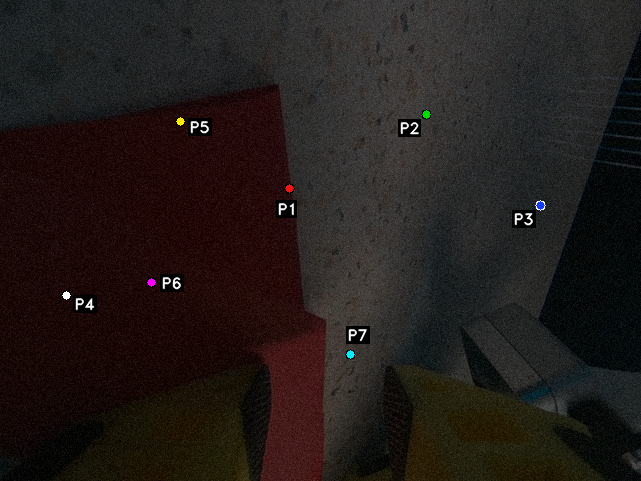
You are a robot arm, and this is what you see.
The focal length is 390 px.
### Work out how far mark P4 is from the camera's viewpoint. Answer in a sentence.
Mark P4 lies at roughly 5.6 centimetres from the camera.

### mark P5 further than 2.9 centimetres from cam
Yep.

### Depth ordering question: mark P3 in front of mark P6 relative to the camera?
Nope.

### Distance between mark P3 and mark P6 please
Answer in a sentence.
The direct distance between mark P3 and mark P6 works out to 31.7 centimetres.

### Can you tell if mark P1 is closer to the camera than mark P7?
Yep.

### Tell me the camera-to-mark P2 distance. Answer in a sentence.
Along the camera's viewing axis, mark P2 is 12.3 centimetres out.

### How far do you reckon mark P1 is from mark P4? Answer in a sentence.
The 3D distance between mark P1 and mark P4 comes to 4.7 centimetres.

